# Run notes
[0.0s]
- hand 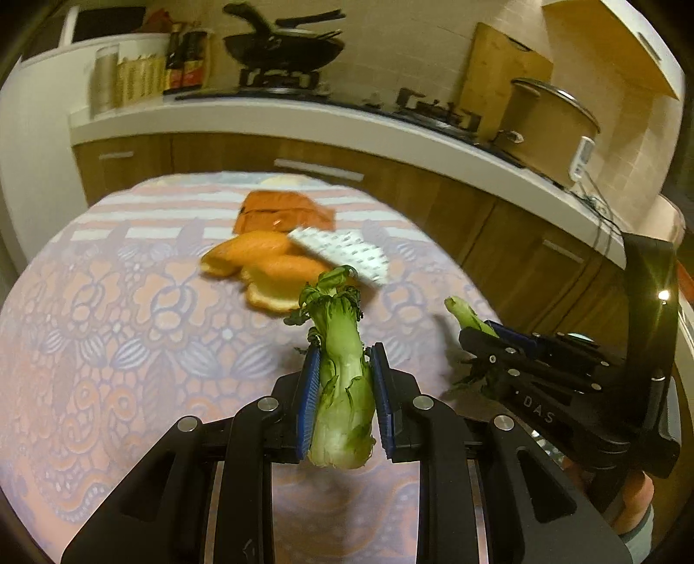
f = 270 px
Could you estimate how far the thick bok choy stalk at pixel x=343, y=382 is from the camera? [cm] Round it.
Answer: Roughly 10 centimeters.
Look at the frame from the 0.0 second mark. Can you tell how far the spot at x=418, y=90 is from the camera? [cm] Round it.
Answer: Roughly 69 centimeters.
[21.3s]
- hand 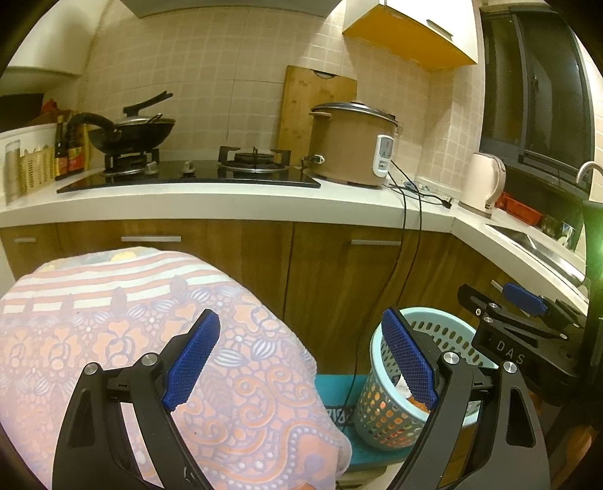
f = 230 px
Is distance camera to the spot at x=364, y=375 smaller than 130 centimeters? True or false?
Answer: True.
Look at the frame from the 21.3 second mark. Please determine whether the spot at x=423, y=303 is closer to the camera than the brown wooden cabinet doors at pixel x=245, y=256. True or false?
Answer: False.
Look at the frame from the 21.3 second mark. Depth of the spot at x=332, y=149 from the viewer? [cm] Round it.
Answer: Roughly 59 centimeters.
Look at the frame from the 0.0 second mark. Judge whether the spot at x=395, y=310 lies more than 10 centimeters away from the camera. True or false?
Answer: True.
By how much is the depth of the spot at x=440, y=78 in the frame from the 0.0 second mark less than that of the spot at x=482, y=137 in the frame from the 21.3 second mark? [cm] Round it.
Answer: 21 centimeters.
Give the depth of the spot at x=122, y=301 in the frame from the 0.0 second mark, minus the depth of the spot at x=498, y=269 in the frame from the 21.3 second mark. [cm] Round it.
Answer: -24 centimeters.
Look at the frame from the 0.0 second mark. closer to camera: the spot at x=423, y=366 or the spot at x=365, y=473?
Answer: The spot at x=365, y=473.
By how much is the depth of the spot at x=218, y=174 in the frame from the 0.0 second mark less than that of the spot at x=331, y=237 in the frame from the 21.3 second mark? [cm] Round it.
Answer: 17 centimeters.
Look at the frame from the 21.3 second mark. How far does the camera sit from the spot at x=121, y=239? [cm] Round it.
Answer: Roughly 38 centimeters.
